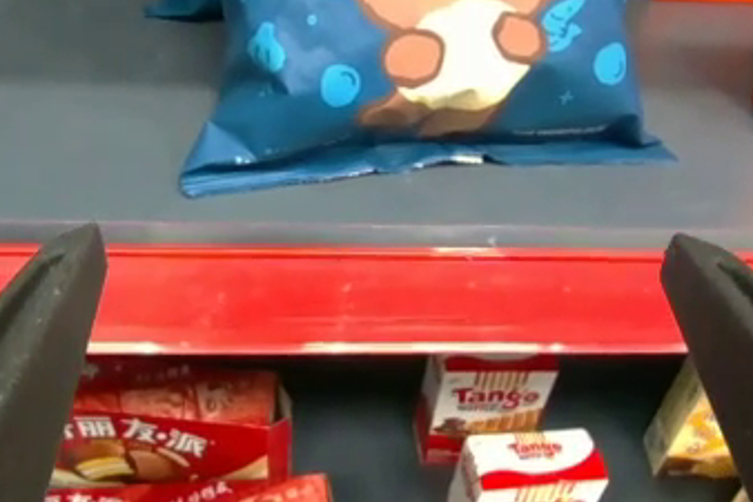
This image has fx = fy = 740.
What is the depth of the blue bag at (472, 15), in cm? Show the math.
Real size ≈ 15.8 cm
Edges: (230, 33), (624, 4)
Size in the image = sqrt((624 - 230)^2 + (33 - 4)^2) = 395 px
Distance from the camera = focal length * real size / size in the image = 740 * 15.8 / 395 = 29.6 cm
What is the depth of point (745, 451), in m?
0.098
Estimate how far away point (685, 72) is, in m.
0.392
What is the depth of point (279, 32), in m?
0.276
